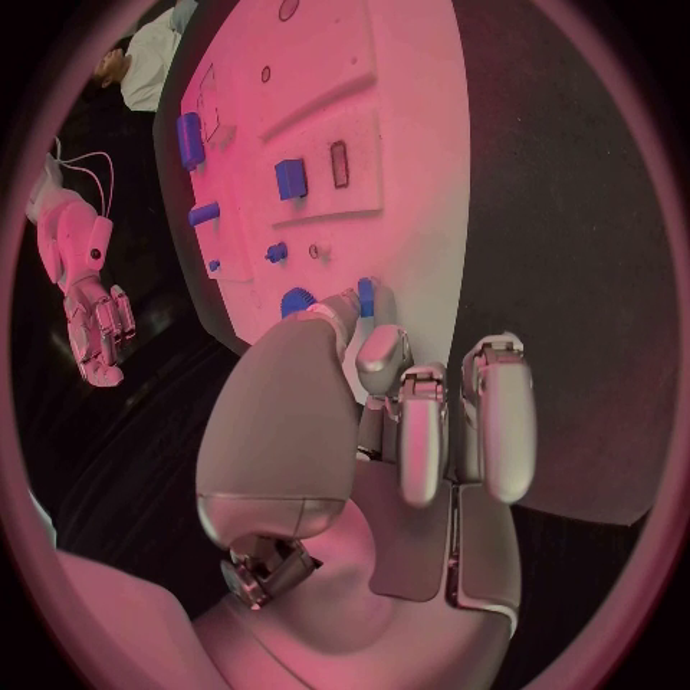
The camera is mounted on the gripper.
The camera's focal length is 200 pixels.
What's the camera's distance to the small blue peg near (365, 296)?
5.1 in
